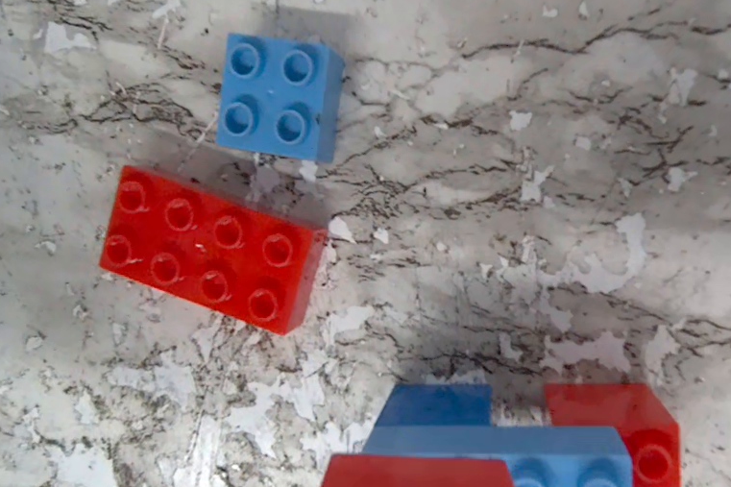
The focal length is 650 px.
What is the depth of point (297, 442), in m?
0.219
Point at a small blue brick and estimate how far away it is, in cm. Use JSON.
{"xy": [280, 86], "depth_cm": 19.2}
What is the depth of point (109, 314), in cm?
22.6
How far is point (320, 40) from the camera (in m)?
0.209
